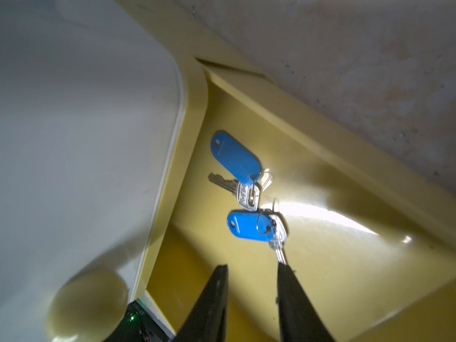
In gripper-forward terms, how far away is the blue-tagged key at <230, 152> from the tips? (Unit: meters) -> Around 0.077 meters.
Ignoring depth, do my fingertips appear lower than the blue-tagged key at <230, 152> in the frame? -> Yes.
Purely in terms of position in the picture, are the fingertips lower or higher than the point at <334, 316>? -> Higher.
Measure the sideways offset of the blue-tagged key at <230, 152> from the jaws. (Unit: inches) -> Left 0.6 inches.
